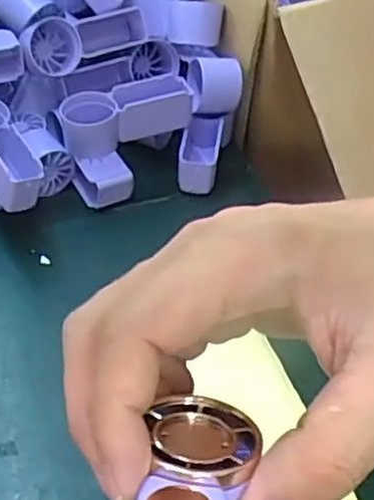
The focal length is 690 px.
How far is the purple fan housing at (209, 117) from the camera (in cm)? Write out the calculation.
Edges: (217, 56), (202, 195)
Actual size ≈ 10.1 cm
Size in pixels = √((217 - 202)² + (195 - 56)²) = 140 px
Depth = focal length × actual size / size in pixels = 690 × 10.1 / 140 = 49.8 cm
